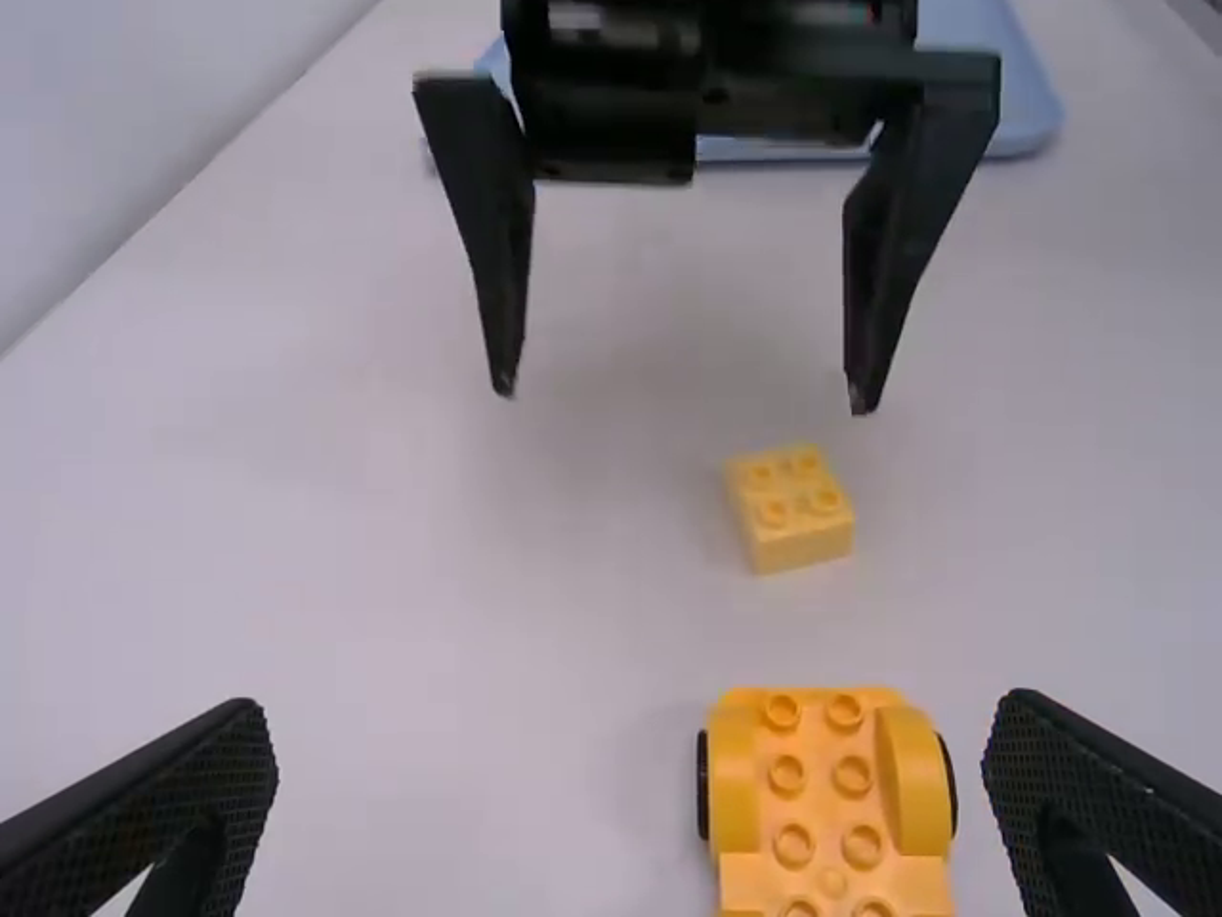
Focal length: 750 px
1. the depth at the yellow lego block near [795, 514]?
240 millimetres
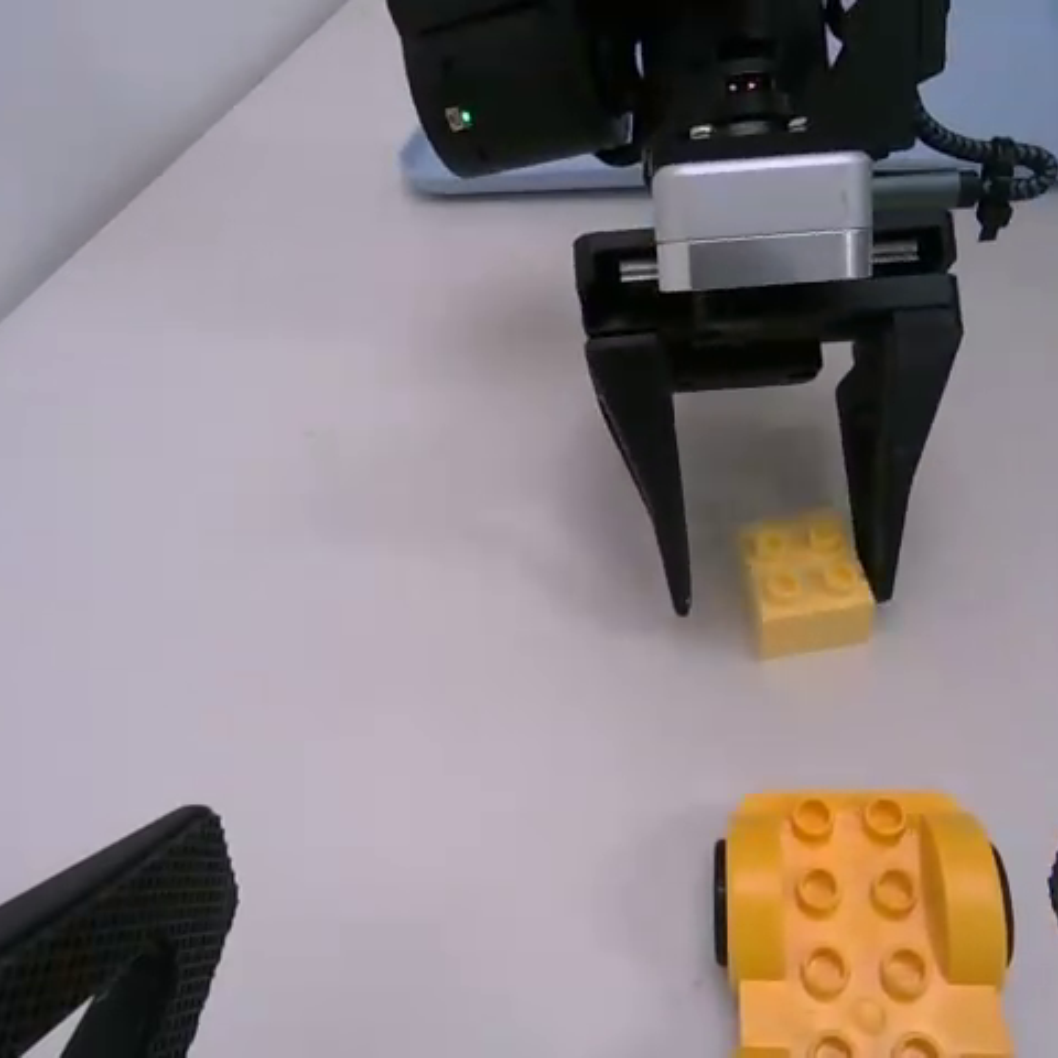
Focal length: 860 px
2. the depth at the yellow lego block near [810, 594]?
240 millimetres
